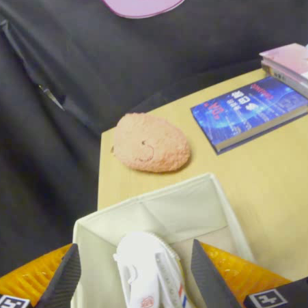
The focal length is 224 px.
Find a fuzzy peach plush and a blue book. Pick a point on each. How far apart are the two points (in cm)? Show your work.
Fuzzy peach plush: pixel (151, 143), depth ≈ 44.4 cm
Blue book: pixel (247, 112), depth ≈ 45.4 cm
Offset across the image ≈ 24.0 cm
Depth offset = 45.4 − 44.4 = 1.0 cm
Total distance = √(offset across the image² + depth offset²) = √(24.0² + 1.0²) = 24.0 cm
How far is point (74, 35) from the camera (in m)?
0.578
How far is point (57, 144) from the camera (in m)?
0.681
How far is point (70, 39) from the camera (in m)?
0.584
